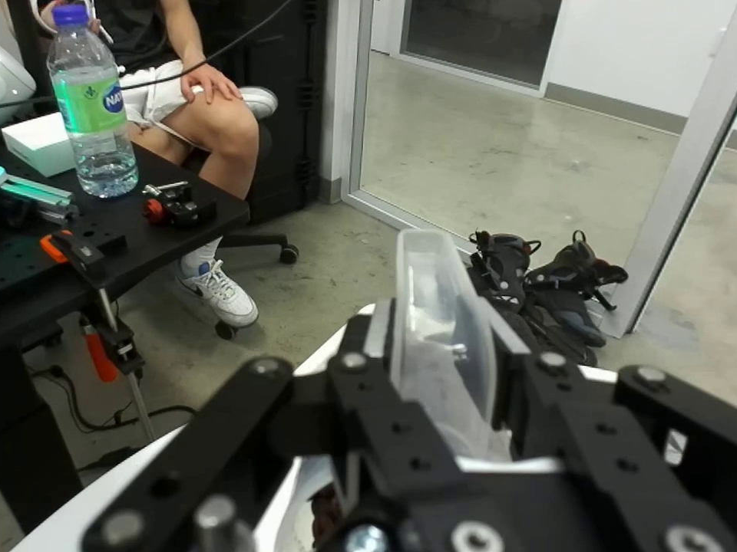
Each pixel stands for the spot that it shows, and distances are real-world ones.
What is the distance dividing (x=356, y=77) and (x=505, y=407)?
2102 mm

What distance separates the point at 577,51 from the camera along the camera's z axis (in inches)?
142.90

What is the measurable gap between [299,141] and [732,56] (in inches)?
52.47

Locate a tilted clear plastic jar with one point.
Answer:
[436, 302]

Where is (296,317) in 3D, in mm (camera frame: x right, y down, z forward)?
(-233, 135, 1796)

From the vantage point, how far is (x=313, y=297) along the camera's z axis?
188.8 cm

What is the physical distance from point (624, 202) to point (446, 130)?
3.477 ft

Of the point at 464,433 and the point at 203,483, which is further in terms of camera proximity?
the point at 464,433

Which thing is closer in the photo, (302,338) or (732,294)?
(302,338)

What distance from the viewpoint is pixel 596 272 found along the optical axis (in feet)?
6.04

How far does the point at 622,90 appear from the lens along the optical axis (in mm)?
3531

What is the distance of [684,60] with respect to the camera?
10.652 ft

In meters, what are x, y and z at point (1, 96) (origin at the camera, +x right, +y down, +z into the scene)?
(-0.404, -0.199, 0.590)

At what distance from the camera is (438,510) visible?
7.8 cm

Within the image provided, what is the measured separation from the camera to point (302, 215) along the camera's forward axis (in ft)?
7.58

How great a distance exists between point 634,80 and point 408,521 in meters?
3.90

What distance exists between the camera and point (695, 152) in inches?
61.13

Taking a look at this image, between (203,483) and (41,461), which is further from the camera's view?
(41,461)
